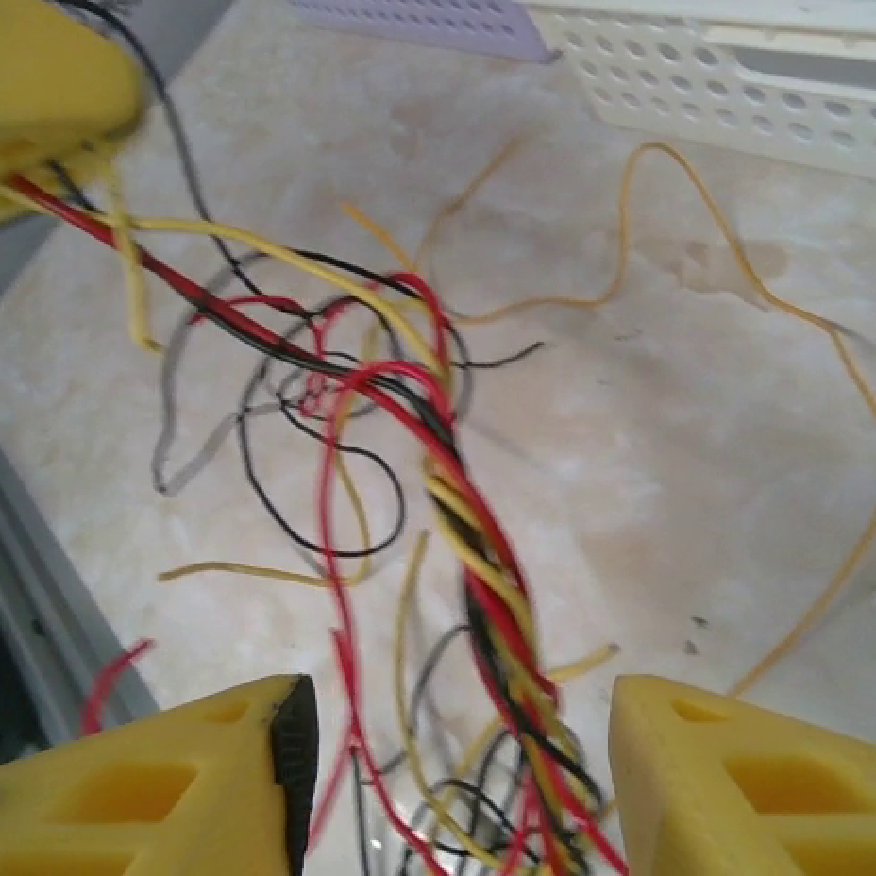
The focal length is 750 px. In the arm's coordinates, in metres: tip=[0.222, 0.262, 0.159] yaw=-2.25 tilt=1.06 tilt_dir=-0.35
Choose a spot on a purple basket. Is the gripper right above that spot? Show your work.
Purple basket: at (450, 8)
Where the gripper would land: (722, 790)
Offset right in the picture ≈ -0.060 m
Offset up in the picture ≈ 0.355 m
Picture right, in the arm's axes = (cos(yaw), sin(yaw)) = (cos(-2.25), sin(-2.25)) = (-0.628, -0.778)
Picture up, in the arm's axes = (-sin(yaw), cos(yaw)) = (0.778, -0.628)
Move = offset right × picture right + offset up × picture up = -0.060 × (-0.628, -0.778) + 0.355 × (0.778, -0.628) = (0.314, -0.176) m
Target = tip + move = (0.222, 0.262) + (0.314, -0.176) = (0.536, 0.086) m
Distance to move = √(0.314² + (-0.176)²) = 0.360 m
Lined up (within 0.02 m)? 0.360 ≥ 0.02, so no
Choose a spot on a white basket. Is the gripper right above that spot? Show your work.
White basket: at (844, 72)
Where the gripper would land: (722, 790)
Offset right in the picture ≈ 0.081 m
Offset up in the picture ≈ 0.183 m
Picture right, in the arm's axes = (cos(yaw), sin(yaw)) = (cos(-2.25), sin(-2.25)) = (-0.628, -0.778)
Picture up, in the arm's axes = (-sin(yaw), cos(yaw)) = (0.778, -0.628)
Move = offset right × picture right + offset up × picture up = 0.081 × (-0.628, -0.778) + 0.183 × (0.778, -0.628) = (0.092, -0.178) m
Target = tip + move = (0.222, 0.262) + (0.092, -0.178) = (0.314, 0.084) m
Distance to move = √(0.092² + (-0.178)²) = 0.200 m
Lined up (within 0.02 m)? 0.200 ≥ 0.02, so no
